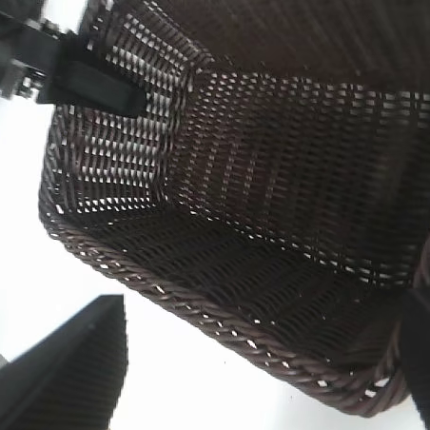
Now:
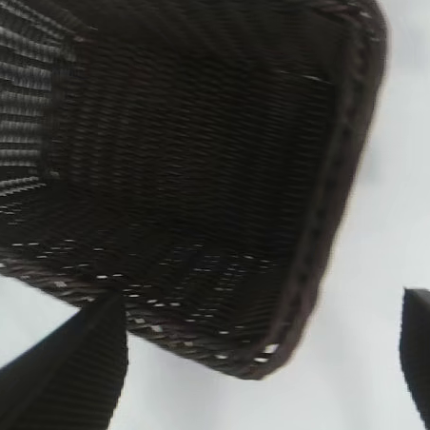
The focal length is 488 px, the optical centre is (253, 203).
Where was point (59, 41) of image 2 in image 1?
[180, 72]
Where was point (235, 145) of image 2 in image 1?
[346, 166]
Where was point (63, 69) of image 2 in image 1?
[181, 98]
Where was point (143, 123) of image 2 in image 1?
[252, 146]
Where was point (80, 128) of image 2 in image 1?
[192, 153]
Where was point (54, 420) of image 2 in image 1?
on the gripper
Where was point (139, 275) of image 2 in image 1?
[238, 290]
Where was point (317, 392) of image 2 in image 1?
out of view
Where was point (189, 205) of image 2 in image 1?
[294, 229]
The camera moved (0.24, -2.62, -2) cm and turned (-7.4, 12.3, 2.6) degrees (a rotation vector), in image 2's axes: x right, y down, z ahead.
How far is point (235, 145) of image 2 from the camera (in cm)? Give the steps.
Match in image 1: (346, 166)
Lens distortion: small
Corrected for the turn = (346, 166) rotated by (7.4, -12.3, -2.6) degrees = (238, 101)
Shift in y = 101 − 145 = -44 px
Pixels from centre = 101 − 203 = -102 px
Depth = (focal length × move down − pixels from centre × move ahead) / shift = (488 × (-2.62) − (-102) × (-2)) / (-44) = (-1278.56 − 204) / (-44) = -1482.56 / (-44) = 33.7 cm
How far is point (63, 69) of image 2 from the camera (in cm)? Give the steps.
Match in image 1: (181, 98)
Lens distortion: small
Corrected for the turn = (181, 98) rotated by (7.4, -12.3, -2.6) degrees = (57, 27)
Shift in y = 27 − 69 = -42 px
Pixels from centre = 27 − 203 = -176 px
Depth = (focal length × move down − pixels from centre × move ahead) / shift = (488 × (-2.62) − (-176) × (-2)) / (-42) = (-1278.56 − 352) / (-42) = -1630.56 / (-42) = 38.8 cm
